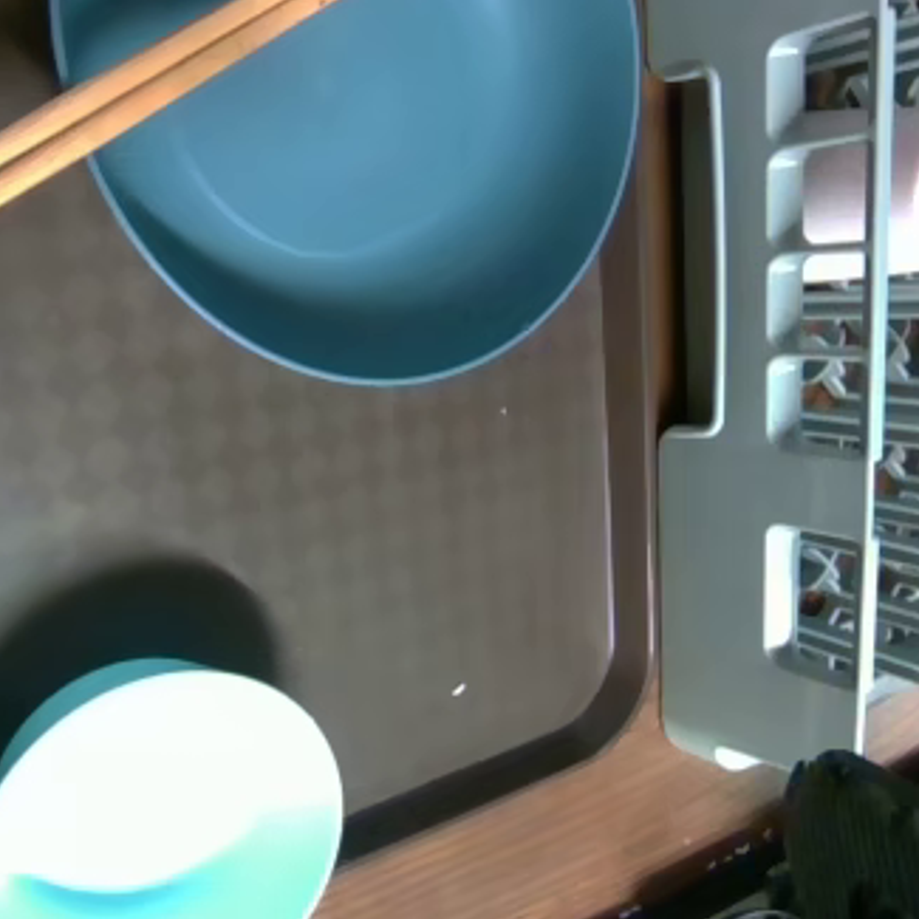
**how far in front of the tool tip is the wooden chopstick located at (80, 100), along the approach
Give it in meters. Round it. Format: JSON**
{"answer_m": 0.17}

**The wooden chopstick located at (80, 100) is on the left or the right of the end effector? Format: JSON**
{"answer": "left"}

